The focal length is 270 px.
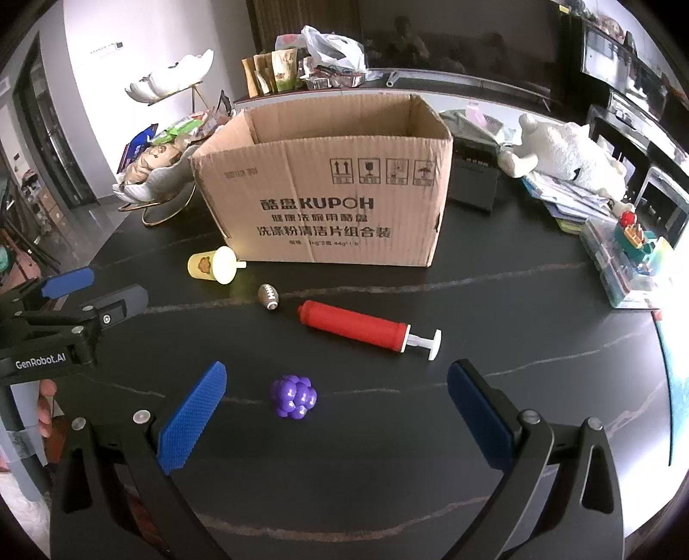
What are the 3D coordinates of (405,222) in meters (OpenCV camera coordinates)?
(0.062, -0.053, 0.233)

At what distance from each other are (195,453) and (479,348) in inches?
11.15

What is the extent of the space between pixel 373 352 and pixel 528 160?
40.2 centimetres

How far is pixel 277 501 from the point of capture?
0.154m

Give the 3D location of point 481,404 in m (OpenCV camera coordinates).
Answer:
(0.051, 0.043, 0.076)

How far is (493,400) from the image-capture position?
0.240 feet

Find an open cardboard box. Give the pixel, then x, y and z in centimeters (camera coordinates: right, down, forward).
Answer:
(327, 194), at (-0.9, -7.4, 21.8)

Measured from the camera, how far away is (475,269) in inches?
10.76

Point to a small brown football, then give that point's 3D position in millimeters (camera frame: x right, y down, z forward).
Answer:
(268,296), at (-70, 15, 260)

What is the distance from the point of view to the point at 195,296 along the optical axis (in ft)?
0.969

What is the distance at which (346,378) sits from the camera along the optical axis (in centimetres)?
21.8

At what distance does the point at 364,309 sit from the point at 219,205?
181 millimetres

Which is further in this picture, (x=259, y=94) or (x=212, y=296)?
(x=259, y=94)

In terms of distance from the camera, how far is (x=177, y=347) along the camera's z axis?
0.826 feet

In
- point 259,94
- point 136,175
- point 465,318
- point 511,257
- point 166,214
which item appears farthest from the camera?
point 259,94

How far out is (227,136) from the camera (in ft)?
0.834

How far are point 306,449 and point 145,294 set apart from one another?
0.168m

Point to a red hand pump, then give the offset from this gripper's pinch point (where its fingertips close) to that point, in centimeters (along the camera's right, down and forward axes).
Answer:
(357, 326), offset (1.6, 0.3, 9.8)

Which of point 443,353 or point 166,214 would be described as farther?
point 166,214

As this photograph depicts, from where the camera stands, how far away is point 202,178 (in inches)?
8.43

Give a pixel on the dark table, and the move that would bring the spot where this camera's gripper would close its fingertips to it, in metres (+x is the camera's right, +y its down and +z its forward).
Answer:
(495,302), offset (0.165, -0.015, 0.115)
